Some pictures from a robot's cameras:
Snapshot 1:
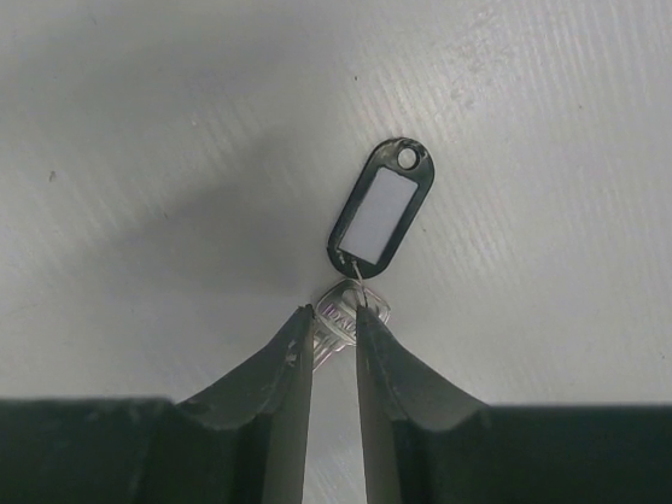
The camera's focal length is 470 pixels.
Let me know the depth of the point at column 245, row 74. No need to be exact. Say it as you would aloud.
Fourteen centimetres.
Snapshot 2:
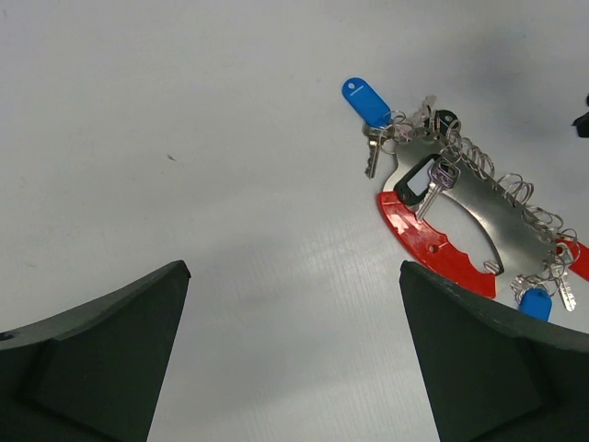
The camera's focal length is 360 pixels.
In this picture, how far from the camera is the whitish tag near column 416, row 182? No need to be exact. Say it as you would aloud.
Twenty-eight centimetres.
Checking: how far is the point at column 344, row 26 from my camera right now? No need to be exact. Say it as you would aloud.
Thirty centimetres.
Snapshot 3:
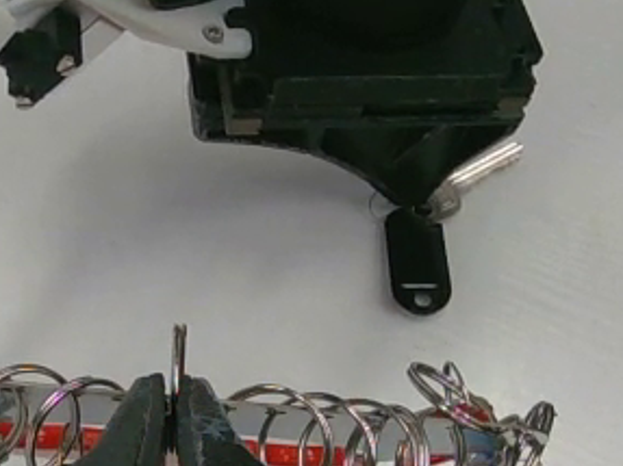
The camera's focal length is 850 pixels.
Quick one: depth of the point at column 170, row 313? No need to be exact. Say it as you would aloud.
Thirty-two centimetres.
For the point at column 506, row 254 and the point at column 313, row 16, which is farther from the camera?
The point at column 506, row 254.
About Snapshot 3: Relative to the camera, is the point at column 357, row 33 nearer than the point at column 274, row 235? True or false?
True.
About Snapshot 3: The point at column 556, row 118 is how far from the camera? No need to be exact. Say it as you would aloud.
Thirty-five centimetres.
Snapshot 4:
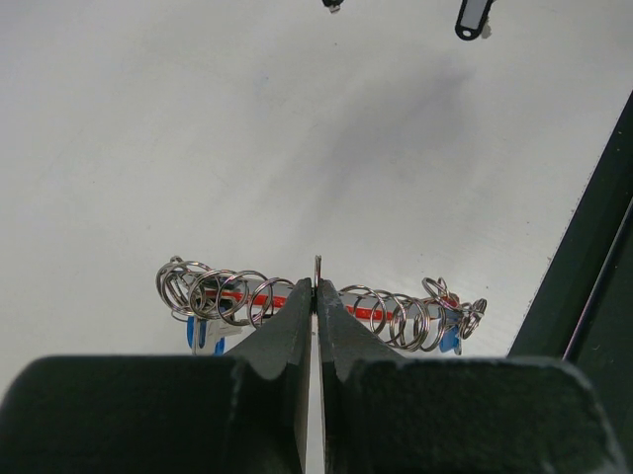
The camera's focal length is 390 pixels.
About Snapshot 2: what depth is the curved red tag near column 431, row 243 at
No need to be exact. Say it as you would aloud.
Twenty-seven centimetres.
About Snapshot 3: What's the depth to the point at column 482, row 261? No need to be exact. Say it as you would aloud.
Thirty-three centimetres.
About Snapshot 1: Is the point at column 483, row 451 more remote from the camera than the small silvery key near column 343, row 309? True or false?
False.
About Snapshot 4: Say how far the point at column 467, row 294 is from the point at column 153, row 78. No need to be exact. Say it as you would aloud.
Thirty-eight centimetres.
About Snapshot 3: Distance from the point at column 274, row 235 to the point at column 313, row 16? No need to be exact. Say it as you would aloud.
Twelve centimetres.
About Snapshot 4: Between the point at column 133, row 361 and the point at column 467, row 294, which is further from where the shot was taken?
The point at column 467, row 294.
